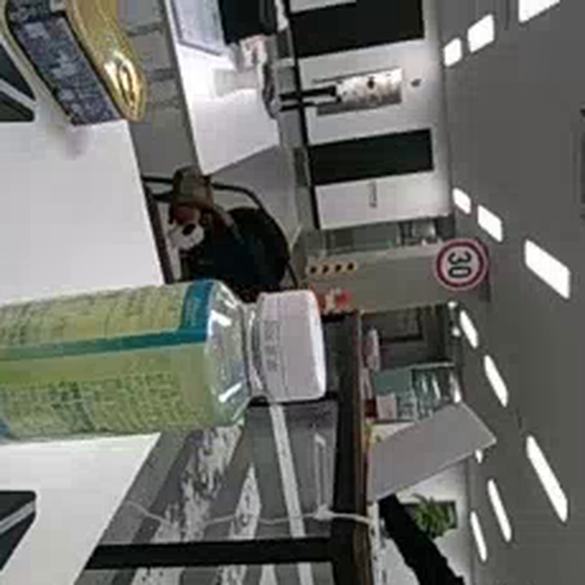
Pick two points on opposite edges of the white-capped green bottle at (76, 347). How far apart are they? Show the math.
Real span ≈ 4.9 cm
Edges: (72, 299), (85, 436)
Apparent span = √((85 - 72)² + (436 - 299)²) = 138 px
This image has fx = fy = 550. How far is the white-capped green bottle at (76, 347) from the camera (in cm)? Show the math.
Depth = focal length · real span / apparent span = 550 · 4.9 / 138 = 19.5 cm
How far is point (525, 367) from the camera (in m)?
5.866
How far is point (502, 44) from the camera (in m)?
5.500
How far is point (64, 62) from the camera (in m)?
0.352
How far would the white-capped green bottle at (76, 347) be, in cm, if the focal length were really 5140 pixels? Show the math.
Depth = focal length · real span / apparent span = 5140 · 4.9 / 138 = 182.5 cm
